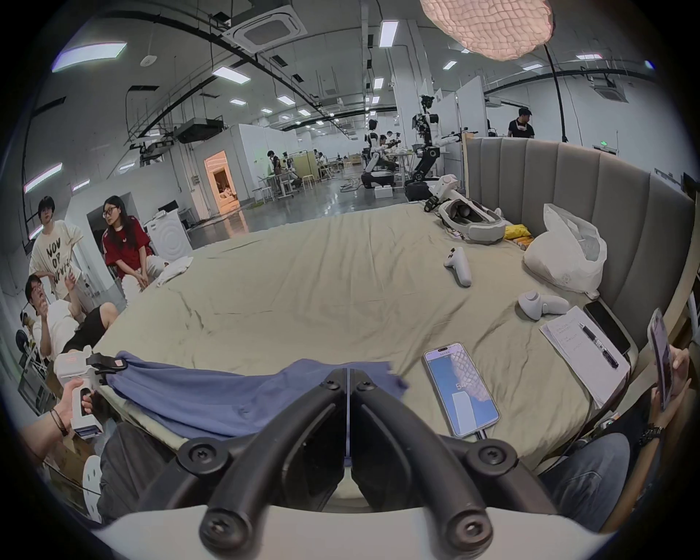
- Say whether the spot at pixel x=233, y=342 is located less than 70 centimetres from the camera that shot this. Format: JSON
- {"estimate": true}
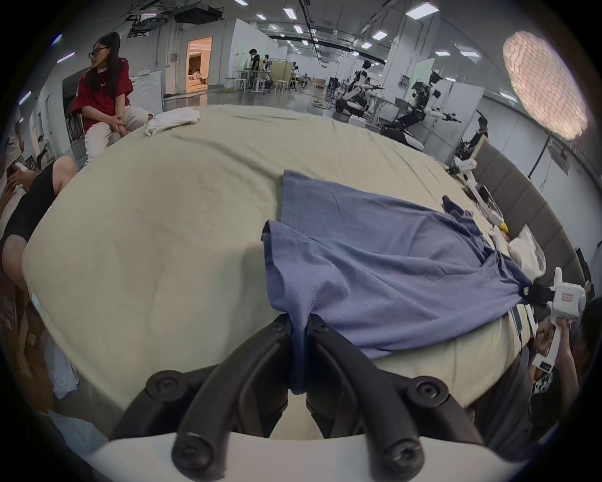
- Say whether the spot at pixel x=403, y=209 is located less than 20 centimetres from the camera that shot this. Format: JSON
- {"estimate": false}
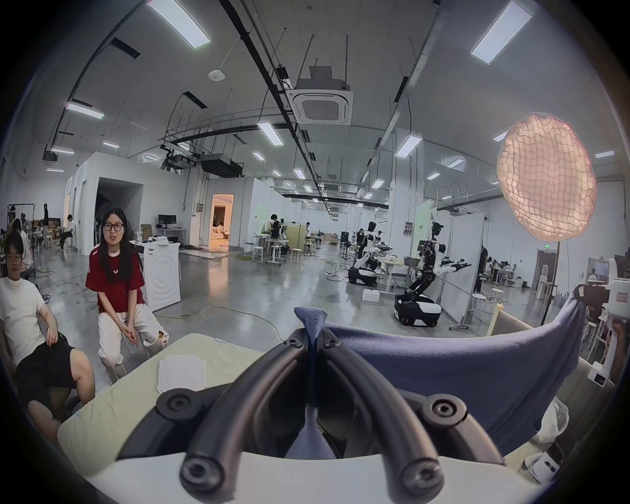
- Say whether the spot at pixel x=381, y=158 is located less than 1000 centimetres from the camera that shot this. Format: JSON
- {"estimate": true}
